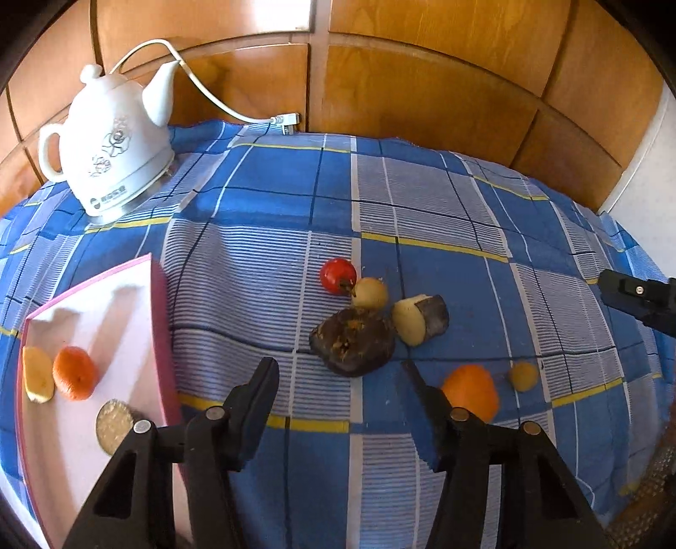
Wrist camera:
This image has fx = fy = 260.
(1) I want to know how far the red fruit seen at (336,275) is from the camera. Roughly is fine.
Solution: 18 centimeters
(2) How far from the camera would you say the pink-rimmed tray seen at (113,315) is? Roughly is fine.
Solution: 15 centimeters
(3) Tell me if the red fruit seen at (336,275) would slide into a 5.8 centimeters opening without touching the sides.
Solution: Yes
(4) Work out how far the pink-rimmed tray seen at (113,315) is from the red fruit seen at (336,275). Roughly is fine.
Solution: 18 centimeters
